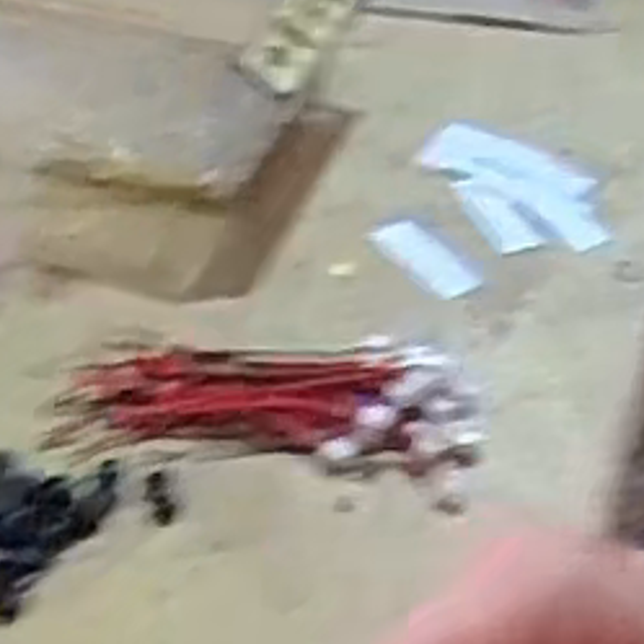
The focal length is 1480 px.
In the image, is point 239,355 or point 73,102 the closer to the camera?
point 239,355

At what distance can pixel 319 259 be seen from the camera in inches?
21.36

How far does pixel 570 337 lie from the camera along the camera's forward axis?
20.29 inches

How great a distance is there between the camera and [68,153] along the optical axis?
0.582 metres

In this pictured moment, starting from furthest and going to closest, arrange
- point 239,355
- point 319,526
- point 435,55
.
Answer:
point 435,55
point 239,355
point 319,526

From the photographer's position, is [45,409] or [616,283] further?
[616,283]

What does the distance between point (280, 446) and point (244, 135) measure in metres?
0.163

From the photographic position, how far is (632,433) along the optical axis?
0.483 meters

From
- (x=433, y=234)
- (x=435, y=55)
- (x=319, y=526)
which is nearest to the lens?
(x=319, y=526)

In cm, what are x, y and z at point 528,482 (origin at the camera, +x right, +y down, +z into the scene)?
(6.5, 5.1, 46.7)

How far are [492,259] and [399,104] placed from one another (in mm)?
113

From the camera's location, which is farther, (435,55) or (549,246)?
(435,55)

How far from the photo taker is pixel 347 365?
497 mm

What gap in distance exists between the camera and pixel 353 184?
58.7 centimetres

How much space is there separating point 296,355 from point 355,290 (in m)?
0.039

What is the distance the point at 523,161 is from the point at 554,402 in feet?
0.473

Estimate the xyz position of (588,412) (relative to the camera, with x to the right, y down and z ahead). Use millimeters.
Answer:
(88, 30, 486)

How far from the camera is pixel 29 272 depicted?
542mm

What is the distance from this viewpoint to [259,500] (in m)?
0.461

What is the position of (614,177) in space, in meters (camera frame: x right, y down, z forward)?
(0.118, -0.059, 0.592)

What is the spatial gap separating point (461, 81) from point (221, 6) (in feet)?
0.408

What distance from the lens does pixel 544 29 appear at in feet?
2.253

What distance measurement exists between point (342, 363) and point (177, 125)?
15.0 centimetres
